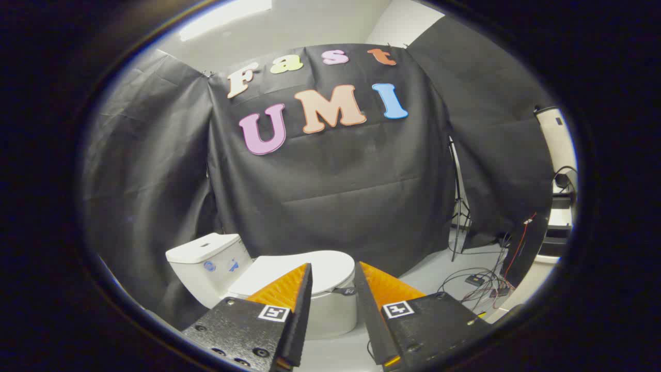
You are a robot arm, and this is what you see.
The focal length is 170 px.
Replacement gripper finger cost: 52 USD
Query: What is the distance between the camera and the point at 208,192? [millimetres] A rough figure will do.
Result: Approximately 695 mm.
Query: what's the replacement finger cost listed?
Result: 52 USD
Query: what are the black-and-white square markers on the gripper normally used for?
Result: visual tracking by a camera
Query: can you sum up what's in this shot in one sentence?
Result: A fisheye view past two gripper fingers with orange inner sides shows a white toy-like or real toilet in front of a black curtain with colorful letters spelling "Fast UMI".
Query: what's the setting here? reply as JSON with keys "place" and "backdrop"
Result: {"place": "indoor room", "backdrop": "black fabric curtain"}
